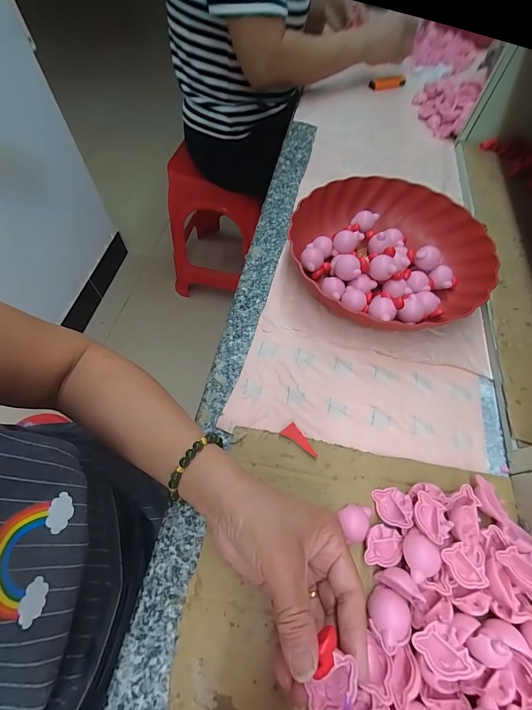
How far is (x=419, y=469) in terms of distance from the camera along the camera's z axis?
0.294 meters

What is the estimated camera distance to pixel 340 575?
210mm

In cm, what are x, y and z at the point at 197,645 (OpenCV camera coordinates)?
(-5.0, 21.4, 23.1)

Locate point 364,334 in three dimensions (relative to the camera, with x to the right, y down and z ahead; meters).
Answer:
(0.116, -0.024, 0.369)

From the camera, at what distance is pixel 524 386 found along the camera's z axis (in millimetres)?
330

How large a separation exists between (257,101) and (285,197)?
44.8 cm

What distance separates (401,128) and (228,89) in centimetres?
42.5

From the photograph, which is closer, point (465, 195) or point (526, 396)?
point (526, 396)

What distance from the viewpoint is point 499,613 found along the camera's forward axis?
0.756 ft

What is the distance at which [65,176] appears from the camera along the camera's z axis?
3.661 feet

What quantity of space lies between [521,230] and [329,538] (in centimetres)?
50.9

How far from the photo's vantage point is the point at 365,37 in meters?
0.638

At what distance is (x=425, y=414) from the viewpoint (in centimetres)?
32.7

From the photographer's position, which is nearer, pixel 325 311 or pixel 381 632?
pixel 381 632

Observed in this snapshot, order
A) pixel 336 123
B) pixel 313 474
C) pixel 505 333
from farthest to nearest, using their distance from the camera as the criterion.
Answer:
pixel 336 123 → pixel 505 333 → pixel 313 474

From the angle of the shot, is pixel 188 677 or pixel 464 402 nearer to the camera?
pixel 188 677

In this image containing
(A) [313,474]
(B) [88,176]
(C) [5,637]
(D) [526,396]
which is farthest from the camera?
(B) [88,176]

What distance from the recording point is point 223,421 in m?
0.312

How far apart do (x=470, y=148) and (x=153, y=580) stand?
2.572 ft

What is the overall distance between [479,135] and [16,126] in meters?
1.264

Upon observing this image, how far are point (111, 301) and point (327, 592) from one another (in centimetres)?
137.8

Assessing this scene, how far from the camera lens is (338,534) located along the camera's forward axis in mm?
224

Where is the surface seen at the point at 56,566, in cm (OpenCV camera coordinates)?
(-13.1, 13.2, 19.6)
